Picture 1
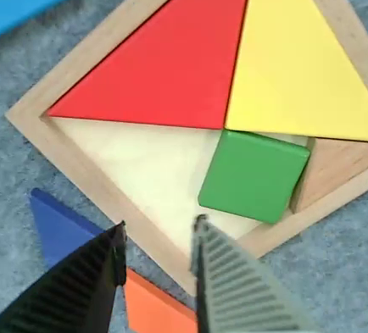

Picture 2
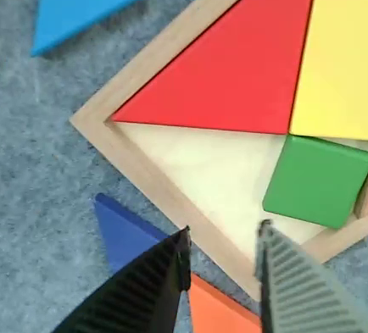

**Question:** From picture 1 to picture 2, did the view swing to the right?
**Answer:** No.

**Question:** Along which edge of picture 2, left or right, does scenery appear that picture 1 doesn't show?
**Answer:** Left.

